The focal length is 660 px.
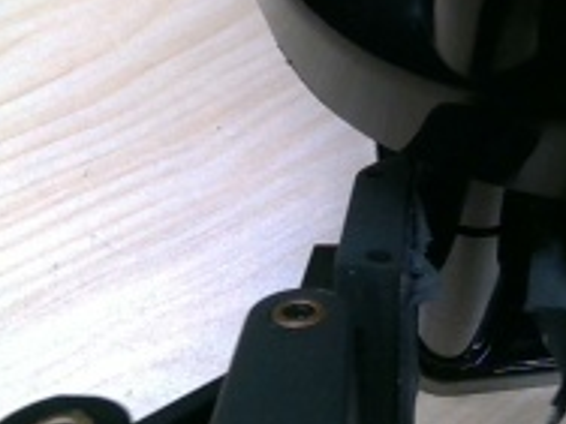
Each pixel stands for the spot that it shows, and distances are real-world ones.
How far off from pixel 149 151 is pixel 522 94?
144mm

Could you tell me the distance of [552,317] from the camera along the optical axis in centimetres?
7.7

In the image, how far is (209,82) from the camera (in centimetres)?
20.1

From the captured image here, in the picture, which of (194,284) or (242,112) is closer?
(194,284)

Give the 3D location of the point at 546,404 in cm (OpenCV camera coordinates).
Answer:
(6.0, 4.4, 14.2)

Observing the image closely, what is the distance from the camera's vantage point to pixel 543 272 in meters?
0.08

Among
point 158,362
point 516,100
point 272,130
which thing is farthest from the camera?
point 272,130

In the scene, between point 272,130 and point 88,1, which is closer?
point 272,130

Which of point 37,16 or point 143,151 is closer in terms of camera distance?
point 143,151

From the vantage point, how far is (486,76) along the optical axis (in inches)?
2.48

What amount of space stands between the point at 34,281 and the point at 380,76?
0.435 feet

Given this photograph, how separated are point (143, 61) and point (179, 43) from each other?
12mm

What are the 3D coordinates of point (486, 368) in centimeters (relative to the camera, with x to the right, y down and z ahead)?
(3.8, 3.0, 12.0)

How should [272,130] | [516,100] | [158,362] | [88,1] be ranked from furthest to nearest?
[88,1] → [272,130] → [158,362] → [516,100]

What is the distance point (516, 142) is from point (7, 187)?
0.16 metres

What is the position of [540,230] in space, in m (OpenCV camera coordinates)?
(0.036, 0.003, 0.087)

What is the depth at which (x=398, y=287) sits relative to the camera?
0.240 ft

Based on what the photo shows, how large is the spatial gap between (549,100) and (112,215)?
14.3 cm

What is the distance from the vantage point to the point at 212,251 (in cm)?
17.5

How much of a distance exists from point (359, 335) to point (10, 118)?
6.36 inches

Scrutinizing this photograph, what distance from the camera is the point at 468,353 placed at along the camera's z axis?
114 mm

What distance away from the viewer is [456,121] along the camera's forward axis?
0.07 m

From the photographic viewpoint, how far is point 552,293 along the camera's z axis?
0.255ft
